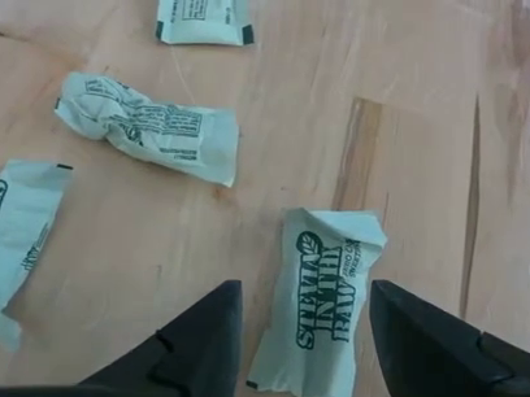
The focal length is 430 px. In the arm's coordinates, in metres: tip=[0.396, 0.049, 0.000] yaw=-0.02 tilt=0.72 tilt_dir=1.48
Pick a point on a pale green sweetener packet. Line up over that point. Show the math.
Pale green sweetener packet: at (13, 214)
Spot straight below the gripper: (312, 305)
Error right in the image: about -0.078 m
Error up in the image: about 0.020 m
Image right, in the arm's axes = (cos(yaw), sin(yaw)) = (cos(-0.02), sin(-0.02)) = (1.000, -0.020)
Image up, in the arm's axes = (-sin(yaw), cos(yaw)) = (0.020, 1.000)
Move = error right * image right + error up * image up = -0.078 * (1.000, -0.020) + 0.020 * (0.020, 1.000) = (-0.078, 0.022) m
Goal = tip + move = (0.396, 0.049) + (-0.078, 0.022) = (0.318, 0.071) m
Length of the move = sqrt((-0.078)^2 + 0.022^2) = 0.081 m
Already lined up (within 0.02 m)? 0.081 >= 0.02, so no
